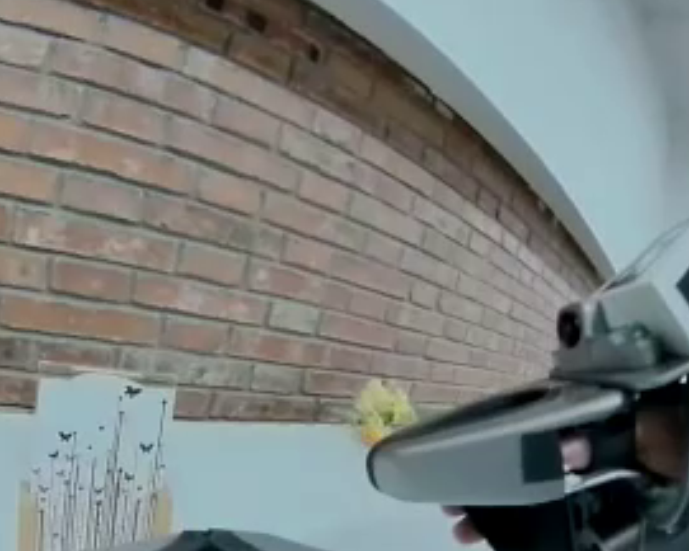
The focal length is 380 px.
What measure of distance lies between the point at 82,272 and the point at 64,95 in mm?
245

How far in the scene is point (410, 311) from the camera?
92.2cm

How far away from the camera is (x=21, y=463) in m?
0.23

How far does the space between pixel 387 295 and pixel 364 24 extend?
52.0 centimetres

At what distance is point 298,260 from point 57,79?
1.541 ft

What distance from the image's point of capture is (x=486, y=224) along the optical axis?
1.10m

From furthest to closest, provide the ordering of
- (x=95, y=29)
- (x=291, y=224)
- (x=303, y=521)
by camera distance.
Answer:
(x=291, y=224)
(x=95, y=29)
(x=303, y=521)

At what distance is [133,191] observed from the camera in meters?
0.48

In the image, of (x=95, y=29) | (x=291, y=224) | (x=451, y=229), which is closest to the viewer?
(x=95, y=29)

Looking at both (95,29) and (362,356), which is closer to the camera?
(95,29)

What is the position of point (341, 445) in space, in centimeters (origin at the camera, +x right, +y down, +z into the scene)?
(0.6, 26.0, 56.6)

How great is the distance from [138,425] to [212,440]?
0.836 feet

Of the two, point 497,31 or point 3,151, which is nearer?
point 3,151

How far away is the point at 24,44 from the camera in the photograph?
1.172 feet

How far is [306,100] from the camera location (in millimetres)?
661

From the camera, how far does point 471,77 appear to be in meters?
0.74

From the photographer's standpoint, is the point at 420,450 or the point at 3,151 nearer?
the point at 420,450

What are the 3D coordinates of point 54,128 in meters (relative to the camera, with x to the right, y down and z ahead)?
(-0.354, -0.212, 0.398)

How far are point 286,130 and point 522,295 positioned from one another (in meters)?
1.02

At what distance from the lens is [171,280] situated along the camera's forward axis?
20.89 inches

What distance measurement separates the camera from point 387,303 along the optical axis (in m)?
0.86

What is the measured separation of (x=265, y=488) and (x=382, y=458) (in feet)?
0.97

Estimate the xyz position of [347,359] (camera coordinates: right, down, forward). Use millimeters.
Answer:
(9, 173, 805)
